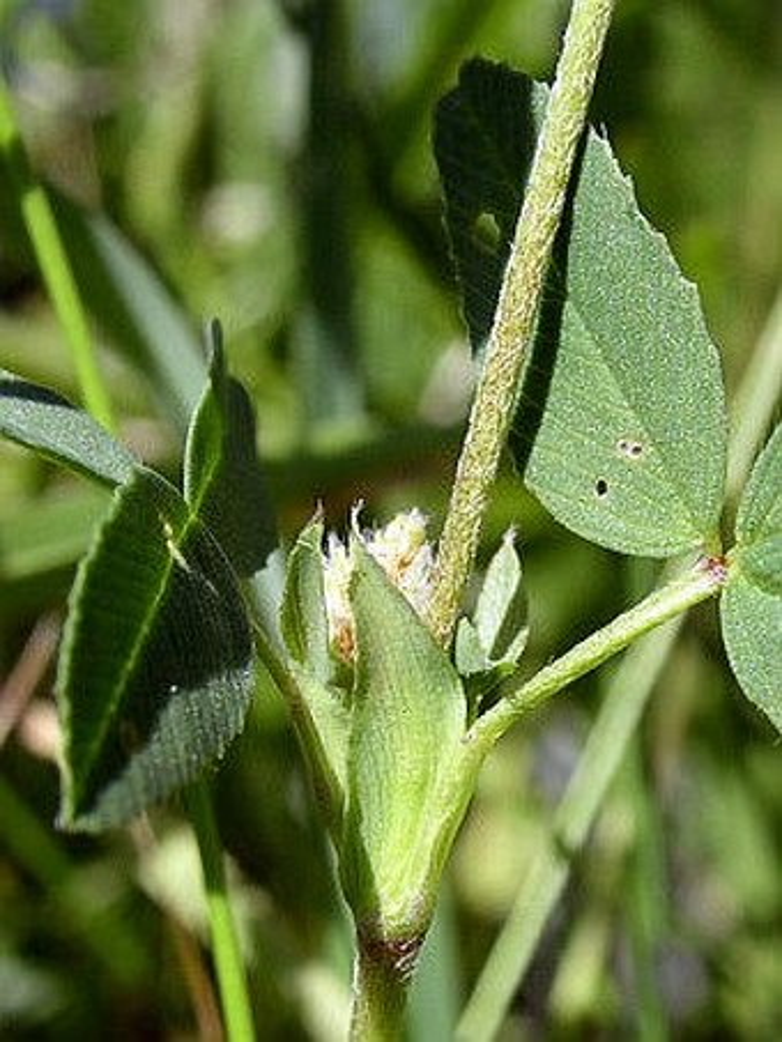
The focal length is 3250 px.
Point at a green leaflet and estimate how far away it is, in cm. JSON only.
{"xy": [589, 334], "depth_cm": 10.0}
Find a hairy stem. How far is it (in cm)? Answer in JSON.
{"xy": [599, 649], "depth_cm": 9.4}
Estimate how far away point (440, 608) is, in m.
0.096
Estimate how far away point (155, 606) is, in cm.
8.7
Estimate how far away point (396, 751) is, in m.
0.095
